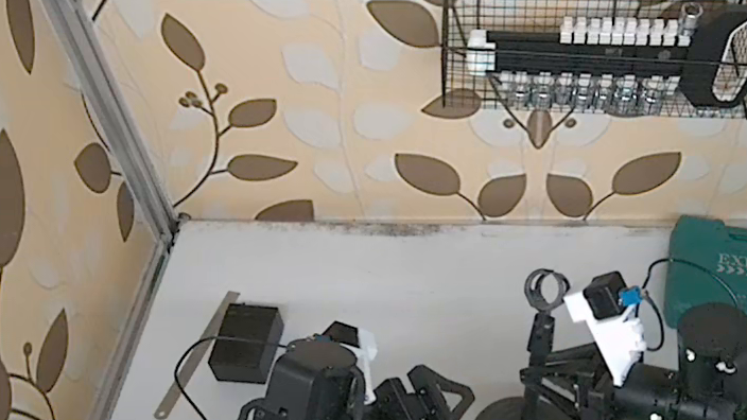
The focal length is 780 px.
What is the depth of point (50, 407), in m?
0.972
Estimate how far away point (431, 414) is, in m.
0.688
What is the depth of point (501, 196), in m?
1.225
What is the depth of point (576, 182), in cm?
121.3
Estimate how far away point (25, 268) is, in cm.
91.5
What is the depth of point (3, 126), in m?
0.875
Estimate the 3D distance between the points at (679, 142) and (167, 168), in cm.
76.9
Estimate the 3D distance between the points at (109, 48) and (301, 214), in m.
0.357
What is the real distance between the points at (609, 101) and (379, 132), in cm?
37.6
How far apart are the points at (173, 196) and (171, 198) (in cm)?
0.5
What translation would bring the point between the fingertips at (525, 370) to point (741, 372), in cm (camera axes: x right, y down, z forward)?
15.2, -1.3, -16.7
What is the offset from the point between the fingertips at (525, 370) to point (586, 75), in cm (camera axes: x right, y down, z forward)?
7.3, -31.8, 12.1
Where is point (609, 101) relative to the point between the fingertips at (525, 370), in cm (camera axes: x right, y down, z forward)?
10.4, -29.7, 15.1
